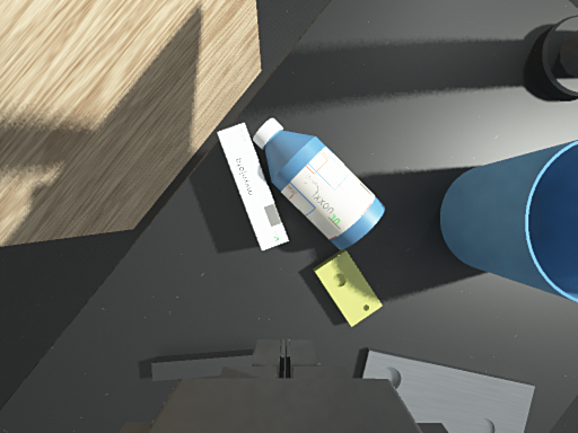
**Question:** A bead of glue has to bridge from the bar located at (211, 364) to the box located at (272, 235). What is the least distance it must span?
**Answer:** 117 millimeters.

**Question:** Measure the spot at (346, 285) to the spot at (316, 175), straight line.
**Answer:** 131 millimeters.

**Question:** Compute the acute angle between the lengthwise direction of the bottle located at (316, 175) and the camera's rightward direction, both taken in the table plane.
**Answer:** 45 degrees.

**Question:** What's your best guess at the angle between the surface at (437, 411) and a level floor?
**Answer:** 0 degrees.

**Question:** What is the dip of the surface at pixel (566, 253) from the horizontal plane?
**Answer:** 88 degrees.

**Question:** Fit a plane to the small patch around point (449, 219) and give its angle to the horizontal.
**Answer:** 88 degrees.

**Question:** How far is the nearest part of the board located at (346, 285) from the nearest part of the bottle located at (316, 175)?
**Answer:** 11 millimeters.

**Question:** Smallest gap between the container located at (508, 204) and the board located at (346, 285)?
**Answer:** 103 millimeters.

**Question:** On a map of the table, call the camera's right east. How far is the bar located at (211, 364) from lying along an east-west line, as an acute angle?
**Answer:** 3 degrees.

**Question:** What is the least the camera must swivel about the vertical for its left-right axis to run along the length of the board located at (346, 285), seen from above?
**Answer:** 57 degrees.

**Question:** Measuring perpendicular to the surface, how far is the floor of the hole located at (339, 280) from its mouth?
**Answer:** 5 millimeters.

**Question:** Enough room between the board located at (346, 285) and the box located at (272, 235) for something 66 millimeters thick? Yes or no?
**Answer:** No.

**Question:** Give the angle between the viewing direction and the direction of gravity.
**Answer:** 3 degrees.

